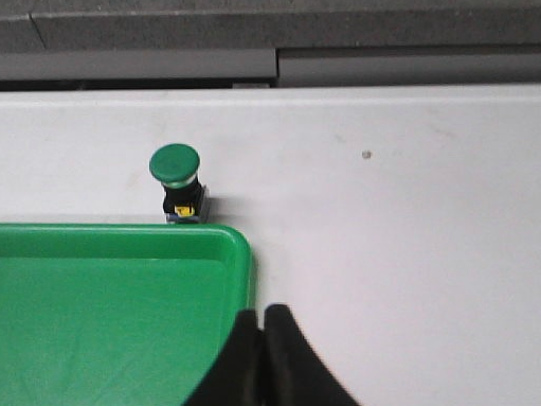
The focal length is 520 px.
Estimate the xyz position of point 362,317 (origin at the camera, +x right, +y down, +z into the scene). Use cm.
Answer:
(7.0, 8.6, 39.6)

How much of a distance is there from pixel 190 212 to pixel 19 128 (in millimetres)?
239

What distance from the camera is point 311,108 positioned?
0.529 m

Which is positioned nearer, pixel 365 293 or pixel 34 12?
pixel 365 293

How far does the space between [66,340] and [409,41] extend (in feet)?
1.278

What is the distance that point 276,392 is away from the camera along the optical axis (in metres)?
0.082

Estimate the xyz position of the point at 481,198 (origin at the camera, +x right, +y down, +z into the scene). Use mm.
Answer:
(181, -4, 456)

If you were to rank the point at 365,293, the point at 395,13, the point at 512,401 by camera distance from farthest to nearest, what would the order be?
the point at 395,13 > the point at 365,293 > the point at 512,401

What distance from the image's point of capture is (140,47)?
1.640ft

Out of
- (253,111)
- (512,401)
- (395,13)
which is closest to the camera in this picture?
(512,401)

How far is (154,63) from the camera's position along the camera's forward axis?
0.532 m

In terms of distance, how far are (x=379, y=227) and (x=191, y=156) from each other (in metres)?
0.169

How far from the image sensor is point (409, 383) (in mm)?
366

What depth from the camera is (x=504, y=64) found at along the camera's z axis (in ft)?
1.716

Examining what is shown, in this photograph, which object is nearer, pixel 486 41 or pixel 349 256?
pixel 349 256

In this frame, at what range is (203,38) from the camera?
1.610 ft

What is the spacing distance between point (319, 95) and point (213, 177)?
0.146 m

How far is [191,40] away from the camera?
492mm

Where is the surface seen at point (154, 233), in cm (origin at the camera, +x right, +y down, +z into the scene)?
(-9.3, 2.5, 41.5)

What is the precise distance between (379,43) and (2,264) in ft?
1.261

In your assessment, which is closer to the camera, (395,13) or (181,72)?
(395,13)

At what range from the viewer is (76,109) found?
543 millimetres

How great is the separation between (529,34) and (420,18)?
101mm
